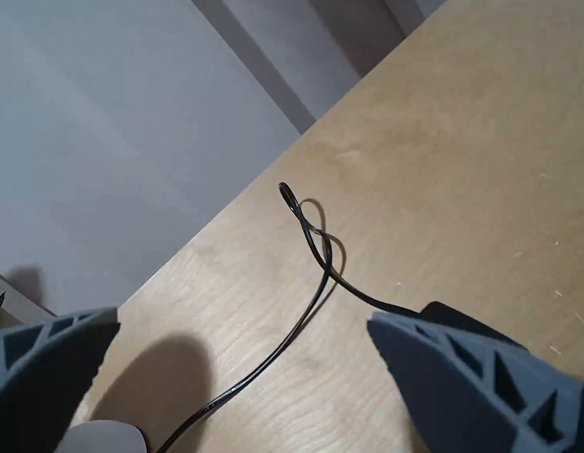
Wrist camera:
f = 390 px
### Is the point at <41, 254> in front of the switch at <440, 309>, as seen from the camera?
no

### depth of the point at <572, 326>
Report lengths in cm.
18.4

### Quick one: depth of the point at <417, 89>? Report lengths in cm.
42.2

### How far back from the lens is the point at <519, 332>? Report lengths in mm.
200

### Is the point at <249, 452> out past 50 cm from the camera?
no

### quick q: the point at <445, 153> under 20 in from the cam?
yes

